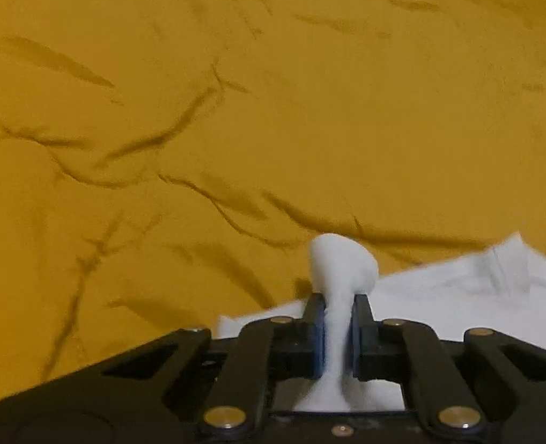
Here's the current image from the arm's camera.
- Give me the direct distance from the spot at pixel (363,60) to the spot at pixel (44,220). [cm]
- 33 cm
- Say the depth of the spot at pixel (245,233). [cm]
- 20 cm
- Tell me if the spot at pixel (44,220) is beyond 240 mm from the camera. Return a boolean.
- False
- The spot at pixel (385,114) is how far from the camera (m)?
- 0.31 m
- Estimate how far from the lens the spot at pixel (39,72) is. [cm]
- 24 cm
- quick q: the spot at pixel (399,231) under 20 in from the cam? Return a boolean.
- True
